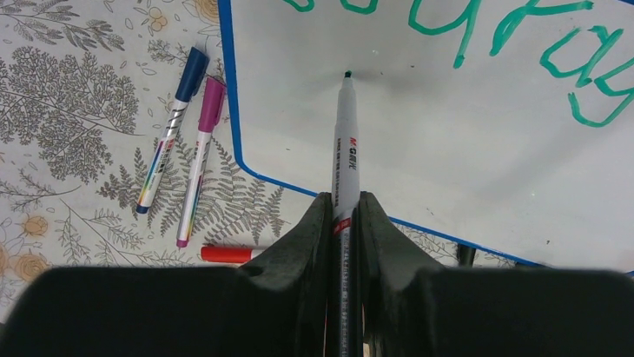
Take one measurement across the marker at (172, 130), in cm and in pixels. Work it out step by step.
True size ≈ 13.9 cm
Opposite edges: (143, 213), (200, 51)
Size in pixels = √((200 - 143)² + (213 - 51)²) = 172 px
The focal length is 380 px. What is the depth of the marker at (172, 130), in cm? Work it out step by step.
Distance = focal length · true size / size in pixels = 380 · 13.9 / 172 = 30.7 cm
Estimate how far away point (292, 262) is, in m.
0.08
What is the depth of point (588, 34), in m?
0.13
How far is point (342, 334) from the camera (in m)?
0.09
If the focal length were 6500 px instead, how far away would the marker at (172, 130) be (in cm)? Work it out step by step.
Distance = focal length · true size / size in pixels = 6500 · 13.9 / 172 = 525.3 cm
